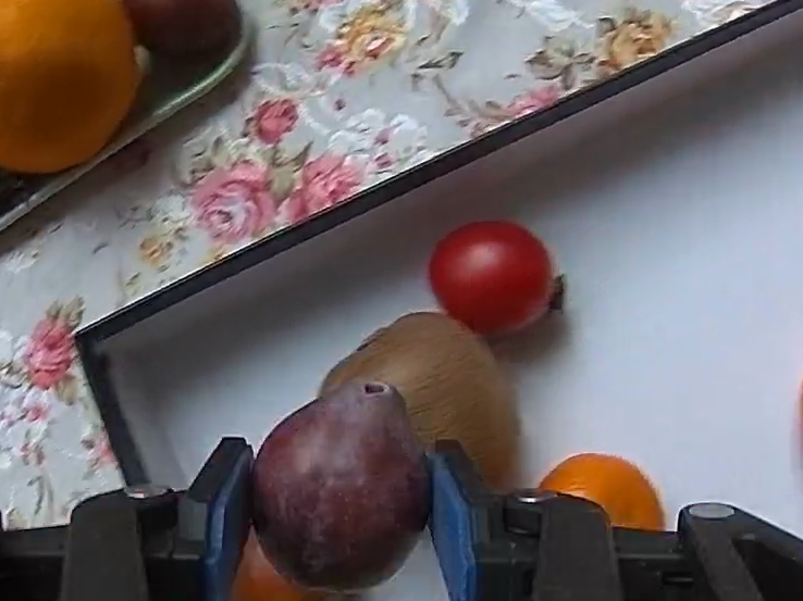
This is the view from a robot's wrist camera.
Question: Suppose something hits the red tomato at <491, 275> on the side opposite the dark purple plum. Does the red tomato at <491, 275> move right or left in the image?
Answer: Left.

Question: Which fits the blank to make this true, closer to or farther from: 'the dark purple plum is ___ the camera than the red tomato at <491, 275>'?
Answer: Closer to.

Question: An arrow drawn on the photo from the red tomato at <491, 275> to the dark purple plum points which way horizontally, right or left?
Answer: Left.

